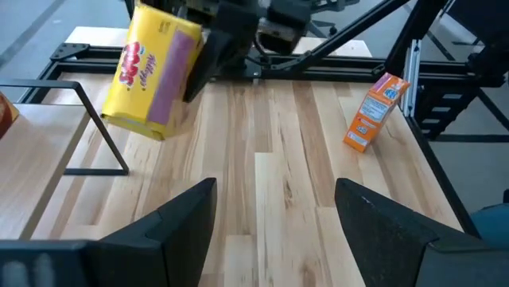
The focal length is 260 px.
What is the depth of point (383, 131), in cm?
50.5
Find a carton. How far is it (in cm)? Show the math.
Pixel: (144, 108)
Opposite edges: (139, 133), (177, 17)
Size in the image = sqrt((177 - 139)^2 + (133 - 17)^2) = 122 px
Actual size: about 7.2 cm
Distance = focal length * actual size / size in the image = 260 * 7.2 / 122 = 15.3 cm
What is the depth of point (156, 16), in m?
0.145
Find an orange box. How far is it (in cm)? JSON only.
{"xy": [386, 92], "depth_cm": 38.6}
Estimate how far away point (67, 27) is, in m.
2.221
